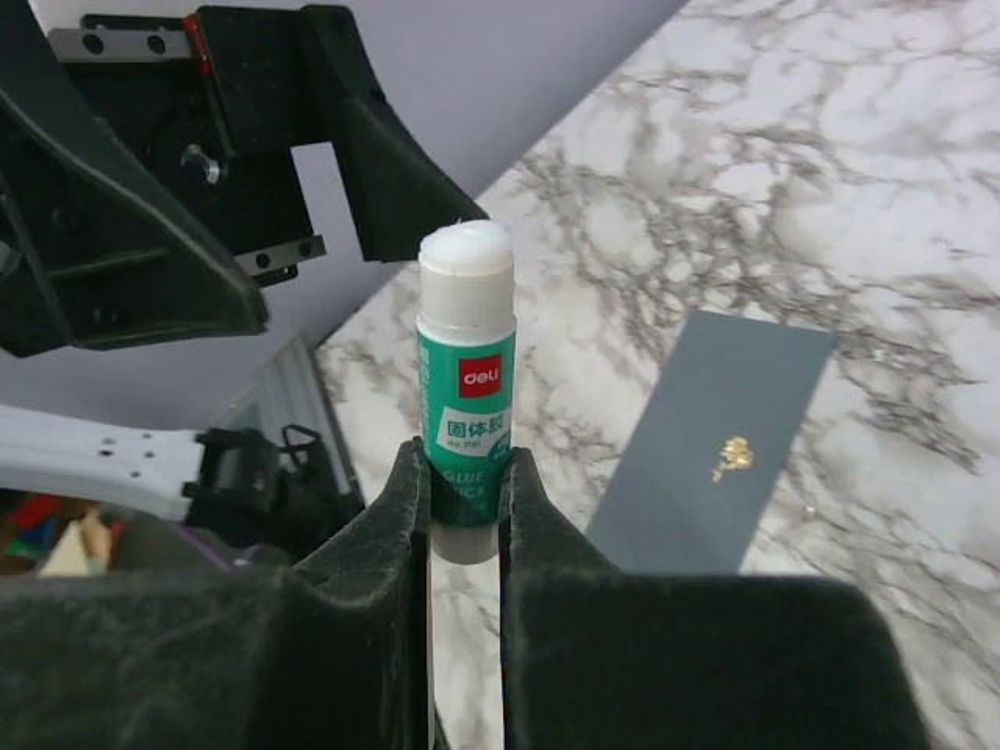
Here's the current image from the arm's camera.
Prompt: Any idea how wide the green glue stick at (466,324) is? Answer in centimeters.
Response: 1.8 cm.

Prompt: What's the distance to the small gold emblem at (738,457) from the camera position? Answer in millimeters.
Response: 417 mm.

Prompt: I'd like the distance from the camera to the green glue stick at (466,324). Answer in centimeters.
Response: 10.9 cm.

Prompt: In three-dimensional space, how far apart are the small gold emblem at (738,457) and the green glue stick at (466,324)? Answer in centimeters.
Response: 35.6 cm.

